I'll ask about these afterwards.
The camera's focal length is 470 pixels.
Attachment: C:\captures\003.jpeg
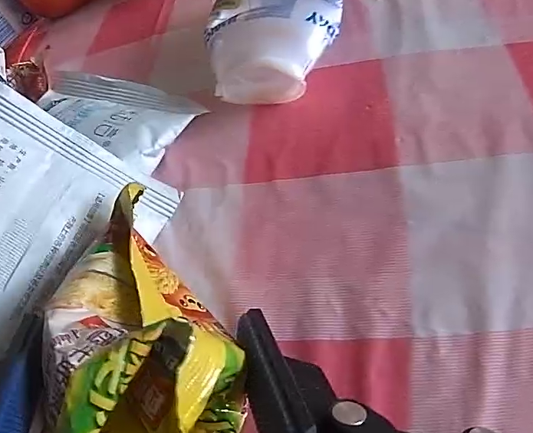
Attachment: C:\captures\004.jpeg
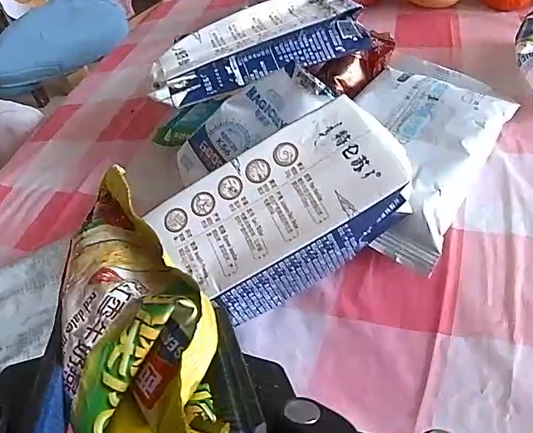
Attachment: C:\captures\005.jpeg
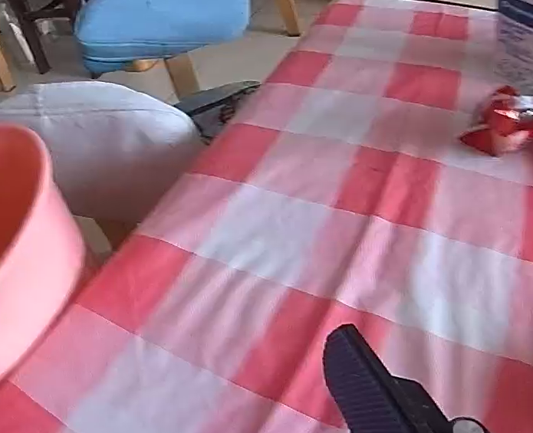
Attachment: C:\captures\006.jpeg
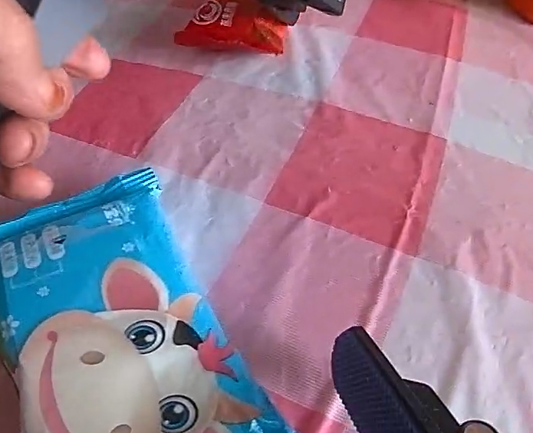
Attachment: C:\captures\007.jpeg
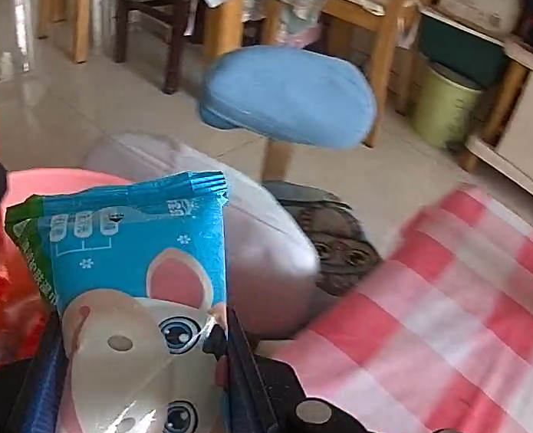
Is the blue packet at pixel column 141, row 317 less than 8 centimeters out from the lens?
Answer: Nope.
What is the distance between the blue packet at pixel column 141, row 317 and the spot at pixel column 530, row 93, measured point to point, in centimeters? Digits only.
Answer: 142.2
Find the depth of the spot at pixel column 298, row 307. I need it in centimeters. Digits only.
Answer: 38.5
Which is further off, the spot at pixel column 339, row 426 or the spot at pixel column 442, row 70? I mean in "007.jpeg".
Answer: spot at pixel column 442, row 70
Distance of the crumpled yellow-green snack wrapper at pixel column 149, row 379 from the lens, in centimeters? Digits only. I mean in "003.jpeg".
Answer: 8.8
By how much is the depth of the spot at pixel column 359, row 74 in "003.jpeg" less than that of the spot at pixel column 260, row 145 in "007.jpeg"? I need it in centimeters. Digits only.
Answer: 115.0
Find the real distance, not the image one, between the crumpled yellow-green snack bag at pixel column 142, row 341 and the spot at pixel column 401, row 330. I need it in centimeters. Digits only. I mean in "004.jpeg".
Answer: 13.6
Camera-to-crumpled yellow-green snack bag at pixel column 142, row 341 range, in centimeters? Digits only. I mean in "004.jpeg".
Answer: 8.7
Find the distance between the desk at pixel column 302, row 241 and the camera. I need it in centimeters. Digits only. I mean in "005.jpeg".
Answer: 25.0
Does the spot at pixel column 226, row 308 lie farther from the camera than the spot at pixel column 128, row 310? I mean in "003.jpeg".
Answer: Yep.
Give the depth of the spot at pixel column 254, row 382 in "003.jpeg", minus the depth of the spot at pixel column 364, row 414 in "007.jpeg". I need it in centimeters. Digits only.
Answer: -17.3
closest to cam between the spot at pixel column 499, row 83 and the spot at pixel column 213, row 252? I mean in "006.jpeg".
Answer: spot at pixel column 213, row 252
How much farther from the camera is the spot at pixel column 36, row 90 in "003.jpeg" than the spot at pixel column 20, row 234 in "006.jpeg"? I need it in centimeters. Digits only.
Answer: 8.0
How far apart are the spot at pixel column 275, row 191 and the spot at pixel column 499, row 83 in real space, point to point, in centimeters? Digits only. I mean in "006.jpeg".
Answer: 12.3
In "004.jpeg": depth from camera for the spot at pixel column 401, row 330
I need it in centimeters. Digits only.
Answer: 19.2
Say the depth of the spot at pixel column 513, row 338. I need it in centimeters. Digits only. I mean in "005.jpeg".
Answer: 19.3
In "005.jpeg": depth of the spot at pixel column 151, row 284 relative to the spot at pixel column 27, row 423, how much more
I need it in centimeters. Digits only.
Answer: 5.3
